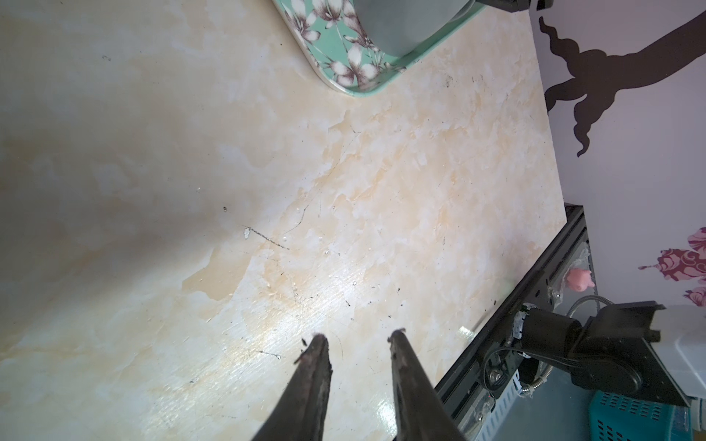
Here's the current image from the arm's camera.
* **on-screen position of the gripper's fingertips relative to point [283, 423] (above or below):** Above.
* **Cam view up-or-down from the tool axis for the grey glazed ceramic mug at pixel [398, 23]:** Up.
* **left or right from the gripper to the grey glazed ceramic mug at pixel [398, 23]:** Right.
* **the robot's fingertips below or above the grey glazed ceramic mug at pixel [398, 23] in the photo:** Below.
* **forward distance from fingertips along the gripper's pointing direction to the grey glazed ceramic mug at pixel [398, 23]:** 0.19 meters.
